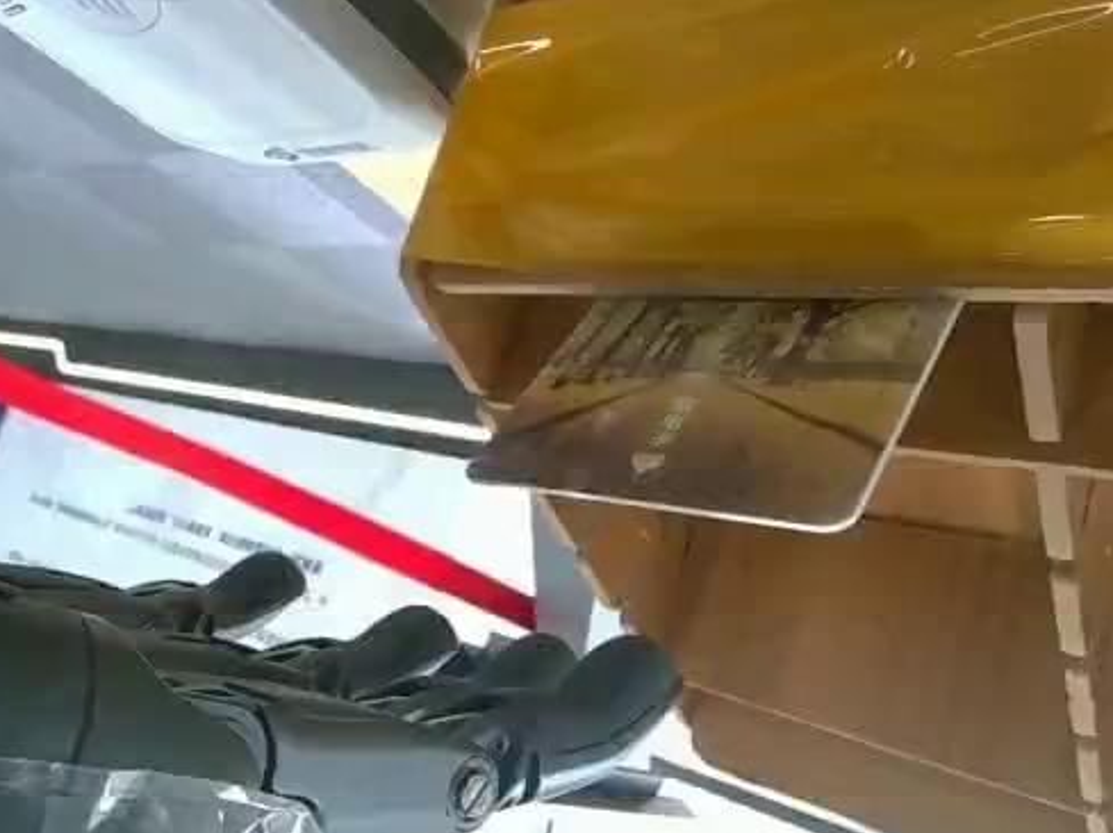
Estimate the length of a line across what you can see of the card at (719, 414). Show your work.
Real size ≈ 5.5 cm
Endpoints: (499, 414), (909, 414)
Apparent size = 909 - 499 = 410 px
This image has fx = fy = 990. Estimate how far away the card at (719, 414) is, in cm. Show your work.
Distance from the camera = focal length × real size / apparent size = 990 × 5.5 / 410 = 13.3 cm
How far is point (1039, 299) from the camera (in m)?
0.114
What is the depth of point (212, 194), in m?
2.720
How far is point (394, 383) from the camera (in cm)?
382.0
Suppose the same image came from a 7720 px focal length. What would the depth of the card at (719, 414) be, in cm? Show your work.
Distance from the camera = focal length × real size / apparent size = 7720 × 5.5 / 410 = 103.6 cm
